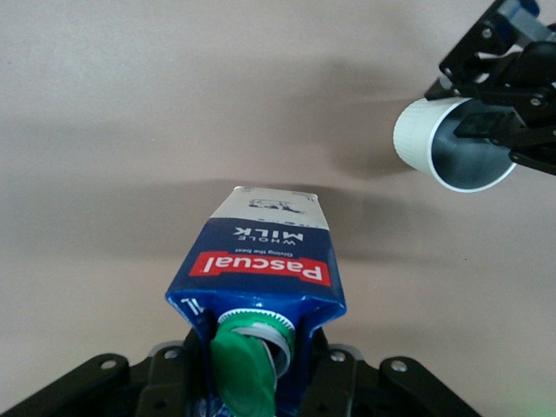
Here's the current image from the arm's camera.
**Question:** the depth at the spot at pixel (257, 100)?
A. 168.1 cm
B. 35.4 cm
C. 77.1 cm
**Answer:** B

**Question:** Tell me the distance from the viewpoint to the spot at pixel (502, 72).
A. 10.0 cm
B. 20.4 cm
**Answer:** B

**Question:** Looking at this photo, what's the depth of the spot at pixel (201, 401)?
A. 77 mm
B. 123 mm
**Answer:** B

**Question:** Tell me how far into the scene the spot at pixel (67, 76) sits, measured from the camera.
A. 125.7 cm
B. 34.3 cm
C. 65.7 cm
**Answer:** B

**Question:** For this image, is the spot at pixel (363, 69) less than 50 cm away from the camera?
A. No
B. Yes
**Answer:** B

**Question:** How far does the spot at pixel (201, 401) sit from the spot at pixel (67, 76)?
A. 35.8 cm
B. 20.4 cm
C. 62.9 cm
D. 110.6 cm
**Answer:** A

